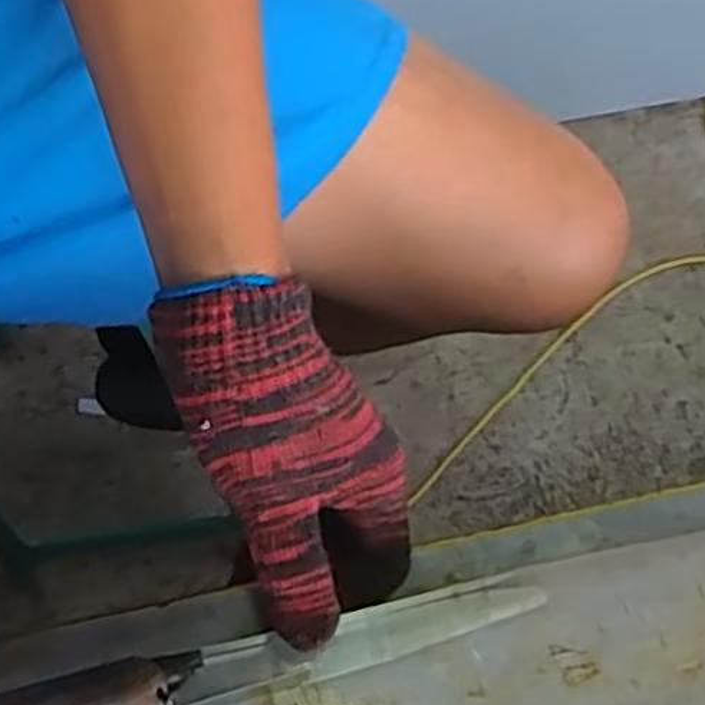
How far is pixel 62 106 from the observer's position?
422 mm

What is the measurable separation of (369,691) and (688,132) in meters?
1.288

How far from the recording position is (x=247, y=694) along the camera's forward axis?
13.52 inches

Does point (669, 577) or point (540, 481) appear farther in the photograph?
point (540, 481)

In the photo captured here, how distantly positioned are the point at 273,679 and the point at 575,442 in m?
0.924

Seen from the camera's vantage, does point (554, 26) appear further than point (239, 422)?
Yes

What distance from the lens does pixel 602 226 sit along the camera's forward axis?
49.4 centimetres

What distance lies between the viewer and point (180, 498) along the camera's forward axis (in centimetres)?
115.5

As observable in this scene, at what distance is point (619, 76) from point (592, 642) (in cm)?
108.3

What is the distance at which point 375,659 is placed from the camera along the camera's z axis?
354mm

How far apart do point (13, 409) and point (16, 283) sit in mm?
789

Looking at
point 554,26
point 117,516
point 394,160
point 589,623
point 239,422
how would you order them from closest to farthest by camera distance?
1. point 239,422
2. point 589,623
3. point 394,160
4. point 117,516
5. point 554,26

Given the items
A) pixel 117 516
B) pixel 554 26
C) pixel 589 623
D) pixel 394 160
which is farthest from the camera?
pixel 554 26

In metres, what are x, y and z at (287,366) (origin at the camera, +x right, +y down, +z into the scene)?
(-0.023, 0.005, 0.322)

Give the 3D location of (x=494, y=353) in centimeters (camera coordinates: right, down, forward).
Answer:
(19.2, 0.4, 126.5)

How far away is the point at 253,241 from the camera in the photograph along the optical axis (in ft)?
1.069

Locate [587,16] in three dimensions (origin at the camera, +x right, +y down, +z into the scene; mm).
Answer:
(303, -434, 1261)

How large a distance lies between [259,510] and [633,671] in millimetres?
168

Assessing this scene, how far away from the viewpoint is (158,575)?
108.4 cm

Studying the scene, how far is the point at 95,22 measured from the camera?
331mm

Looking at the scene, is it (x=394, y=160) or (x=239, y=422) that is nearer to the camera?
(x=239, y=422)

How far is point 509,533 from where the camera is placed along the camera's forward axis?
384mm

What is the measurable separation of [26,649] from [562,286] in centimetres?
31.6
